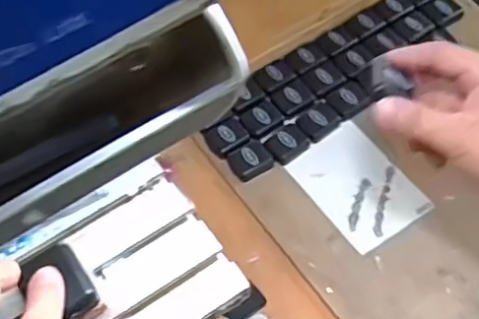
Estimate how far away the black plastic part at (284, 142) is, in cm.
64.5
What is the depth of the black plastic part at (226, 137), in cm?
65.4
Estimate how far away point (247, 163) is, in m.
0.634
